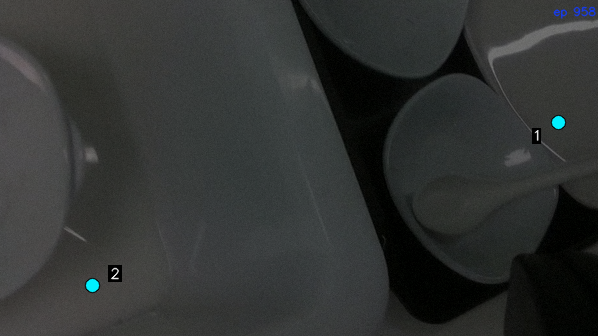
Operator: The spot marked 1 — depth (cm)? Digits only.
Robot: 45.5
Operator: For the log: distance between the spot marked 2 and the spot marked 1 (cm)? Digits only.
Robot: 36.0
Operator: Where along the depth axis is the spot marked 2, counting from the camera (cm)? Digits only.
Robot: 28.8
